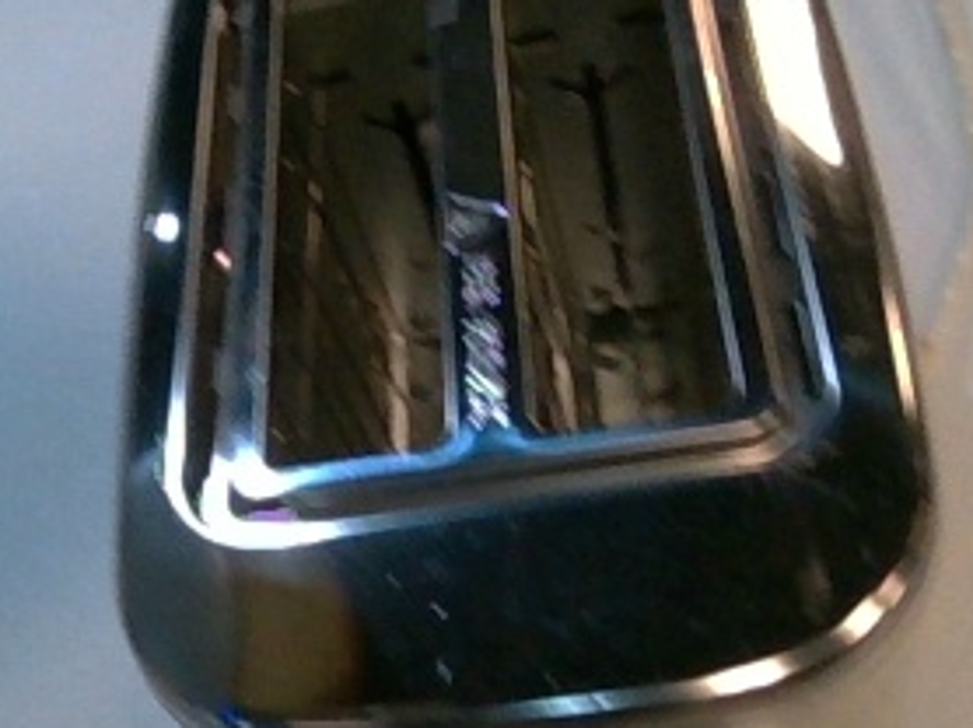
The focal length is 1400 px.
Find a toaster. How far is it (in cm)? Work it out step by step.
Pixel: (526, 442)
Edges: (133, 360), (918, 415)
Span in pixels = sqrt((918 - 133)^2 + (415 - 360)^2) = 787 px
Actual span: about 15.3 cm
Depth = focal length * actual span / span in pixels = 1400 * 15.3 / 787 = 27.2 cm
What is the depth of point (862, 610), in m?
0.223
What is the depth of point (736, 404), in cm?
24.9
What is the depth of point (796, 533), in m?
0.231
